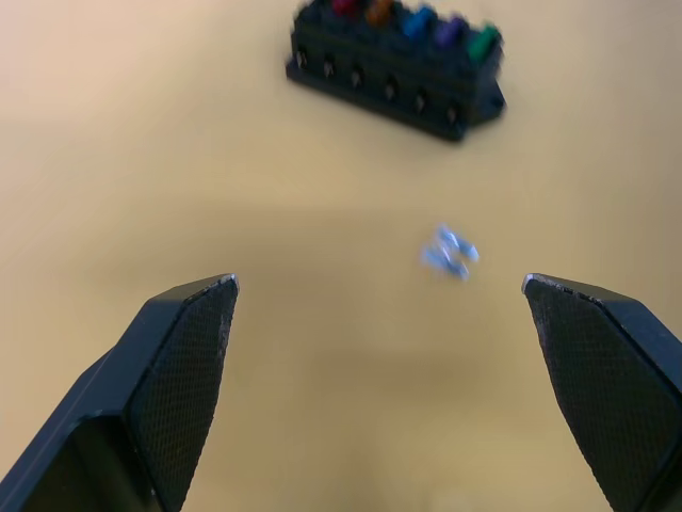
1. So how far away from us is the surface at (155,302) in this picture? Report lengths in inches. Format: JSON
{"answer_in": 2.9}
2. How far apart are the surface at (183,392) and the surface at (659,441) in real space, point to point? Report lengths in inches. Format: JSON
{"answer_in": 2.9}
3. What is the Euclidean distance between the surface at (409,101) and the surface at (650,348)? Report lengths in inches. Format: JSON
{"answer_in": 6.2}
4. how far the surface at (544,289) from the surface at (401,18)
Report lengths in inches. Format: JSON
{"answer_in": 6.0}
